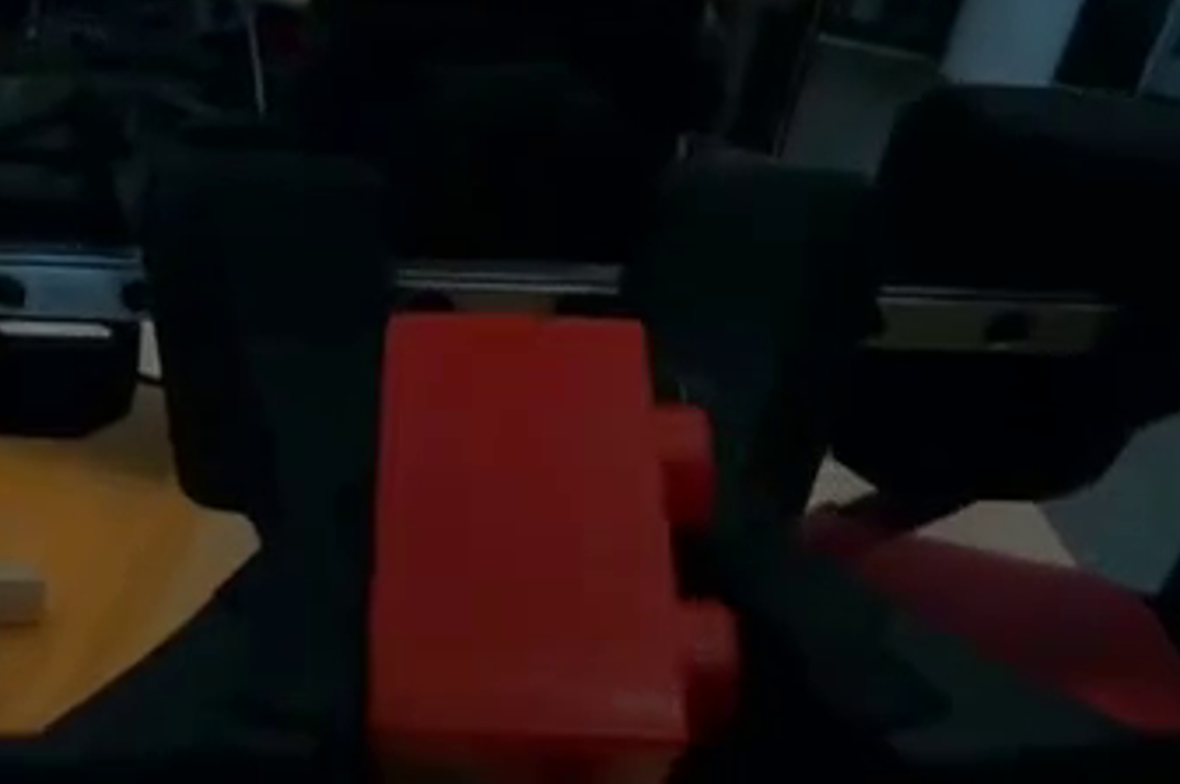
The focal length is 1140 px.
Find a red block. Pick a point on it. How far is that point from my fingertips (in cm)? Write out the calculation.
Where the fingertips would meet: pixel (529, 520), depth: about 11.0 cm
Red block: pixel (530, 631), depth: about 7.3 cm
Ahead = object depth - fingertip depth = 7.3 - 11.0 = -3.7 cm
Right of the fingertips: about -0.3 cm
Down from the fingertips: about 0.1 cm
Total distance = sqrt(ahead^2 + right^2 + down^2) = sqrt((-3.7)^2 + (-0.3)^2 + 0.1^2) = 3.7 cm
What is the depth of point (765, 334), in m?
0.130
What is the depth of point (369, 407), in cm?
12.9
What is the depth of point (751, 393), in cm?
12.5
